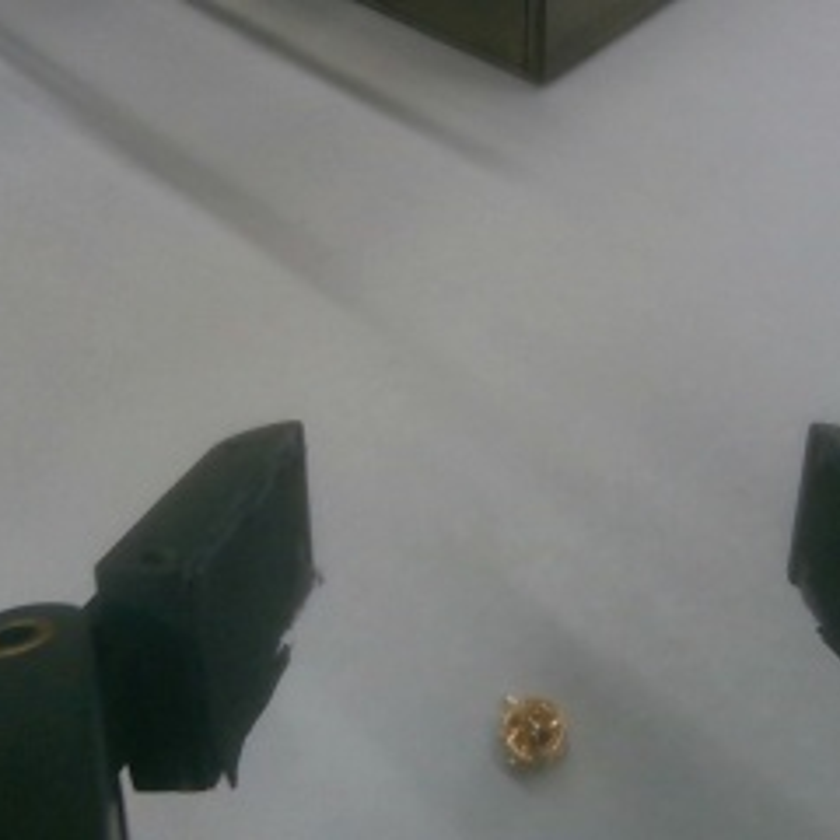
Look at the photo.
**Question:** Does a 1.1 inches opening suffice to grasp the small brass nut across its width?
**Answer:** yep

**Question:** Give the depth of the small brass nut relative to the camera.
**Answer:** about 5.4 inches

